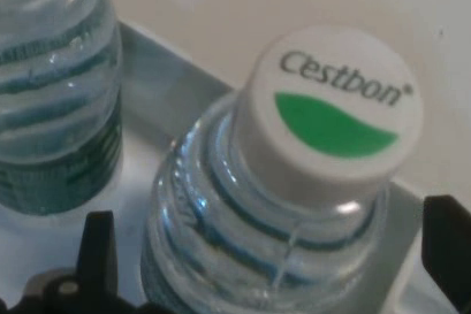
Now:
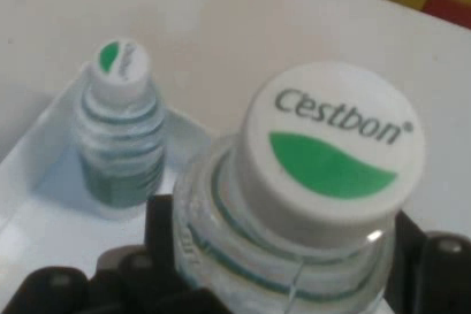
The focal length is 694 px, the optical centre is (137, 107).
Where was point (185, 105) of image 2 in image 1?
[169, 30]
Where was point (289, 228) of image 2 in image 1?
moved
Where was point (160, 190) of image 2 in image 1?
[120, 176]
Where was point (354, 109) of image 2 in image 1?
moved
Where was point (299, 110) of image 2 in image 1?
moved
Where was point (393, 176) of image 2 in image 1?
moved
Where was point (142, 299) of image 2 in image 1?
on the gripper
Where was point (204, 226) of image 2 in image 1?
moved
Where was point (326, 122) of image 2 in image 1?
moved
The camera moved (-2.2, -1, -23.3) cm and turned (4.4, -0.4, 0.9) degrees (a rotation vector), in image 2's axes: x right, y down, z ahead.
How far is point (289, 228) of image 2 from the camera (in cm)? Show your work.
In image 1: it moved, so can't triangulate
Depth by eye ≈ 12.8 cm
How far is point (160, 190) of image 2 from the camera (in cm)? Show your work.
In image 1: (120, 176)
Lens distortion: small
Corrected for the turn = (120, 176) rotated by (-4.4, 0.4, -0.9) degrees = (126, 231)
Parallax in y = 231 - 190 = 41 px
Pixels from centre = 231 - 107 = 124 px
Depth = (focal length × move down - pixels from centre × move ahead) / parallax = (694 × (-1) - 124 × (-23.3)) / 41 = (-694 - (-2889.2)) / 41 = 2195.2 / 41 = 53.5 cm
